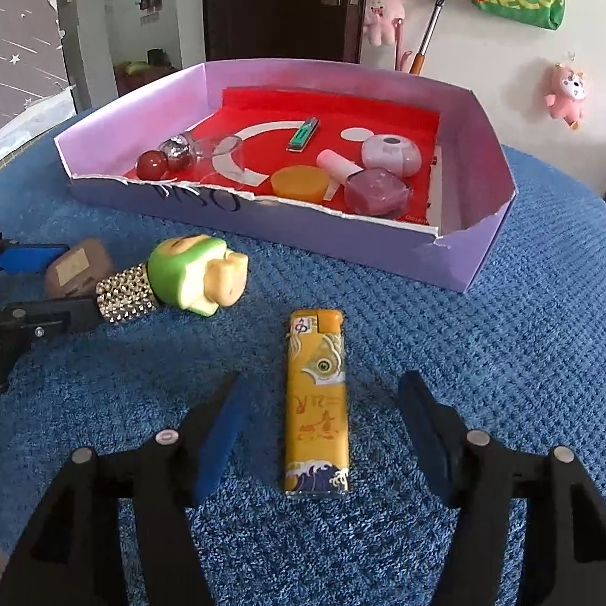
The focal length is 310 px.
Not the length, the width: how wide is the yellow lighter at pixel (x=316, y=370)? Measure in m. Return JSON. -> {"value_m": 0.023}
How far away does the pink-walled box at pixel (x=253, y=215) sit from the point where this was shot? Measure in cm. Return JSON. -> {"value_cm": 15.9}
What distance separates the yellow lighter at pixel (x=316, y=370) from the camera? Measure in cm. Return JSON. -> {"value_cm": 12.2}
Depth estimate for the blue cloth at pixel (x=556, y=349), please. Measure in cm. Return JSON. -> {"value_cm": 14.0}
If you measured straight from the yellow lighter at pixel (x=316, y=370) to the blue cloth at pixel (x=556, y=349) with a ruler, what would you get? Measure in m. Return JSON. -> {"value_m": 0.138}
